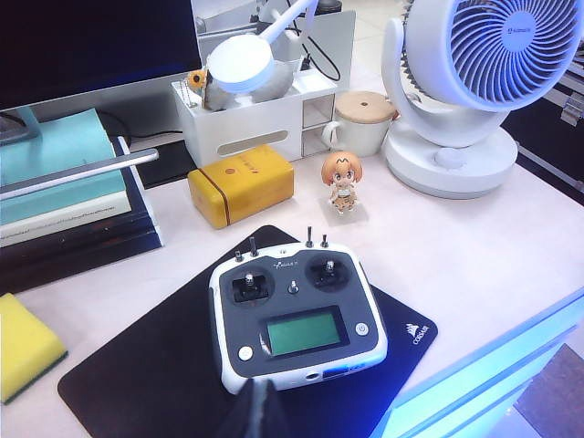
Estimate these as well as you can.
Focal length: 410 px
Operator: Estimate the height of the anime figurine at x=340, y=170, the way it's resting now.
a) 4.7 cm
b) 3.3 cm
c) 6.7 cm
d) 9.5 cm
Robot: d)
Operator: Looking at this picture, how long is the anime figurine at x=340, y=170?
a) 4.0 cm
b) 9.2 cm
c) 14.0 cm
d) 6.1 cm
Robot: b)
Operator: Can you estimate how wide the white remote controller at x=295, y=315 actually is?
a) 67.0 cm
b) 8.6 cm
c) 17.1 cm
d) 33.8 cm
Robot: c)
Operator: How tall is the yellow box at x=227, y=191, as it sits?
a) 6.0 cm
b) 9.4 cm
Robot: a)
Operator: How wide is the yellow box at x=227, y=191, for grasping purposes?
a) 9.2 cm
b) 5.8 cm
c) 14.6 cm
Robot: a)
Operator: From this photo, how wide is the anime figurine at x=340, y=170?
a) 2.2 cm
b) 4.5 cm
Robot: b)
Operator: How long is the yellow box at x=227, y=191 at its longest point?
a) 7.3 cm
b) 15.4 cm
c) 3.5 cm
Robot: b)
